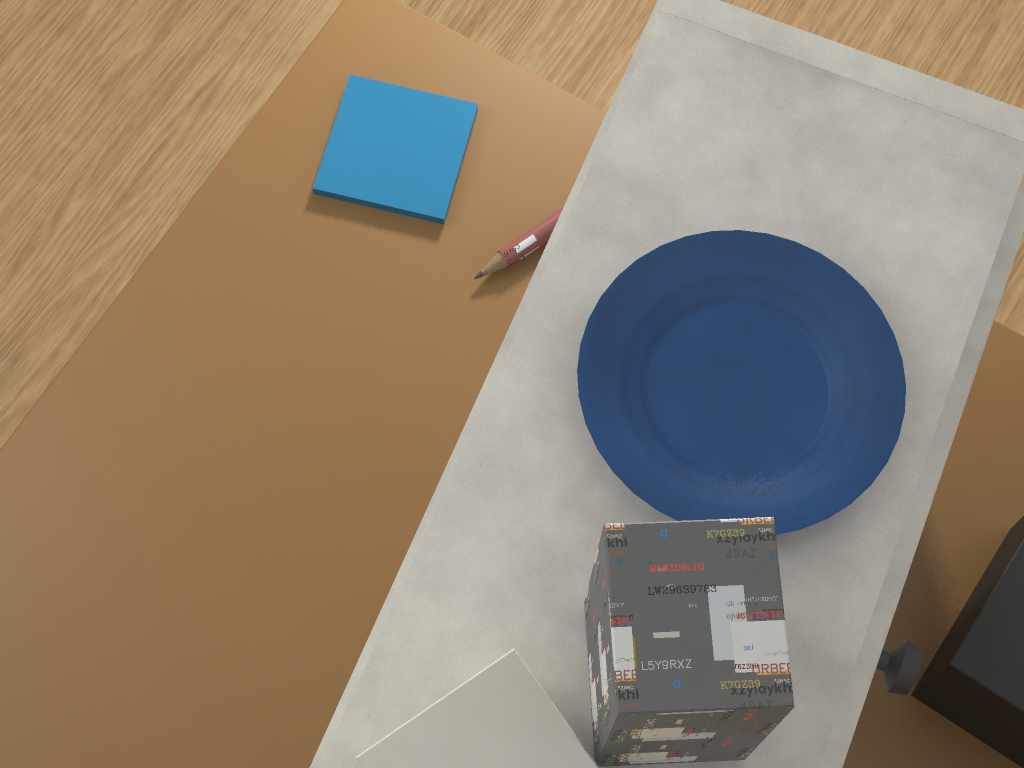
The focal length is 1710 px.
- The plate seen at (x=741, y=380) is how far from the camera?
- ~0.796 m
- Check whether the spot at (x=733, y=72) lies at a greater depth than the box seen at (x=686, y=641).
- yes
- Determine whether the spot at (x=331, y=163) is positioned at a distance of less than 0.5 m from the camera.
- no
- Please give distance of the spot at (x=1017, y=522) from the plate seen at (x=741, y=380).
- ~0.408 m
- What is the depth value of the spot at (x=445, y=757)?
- ~0.697 m
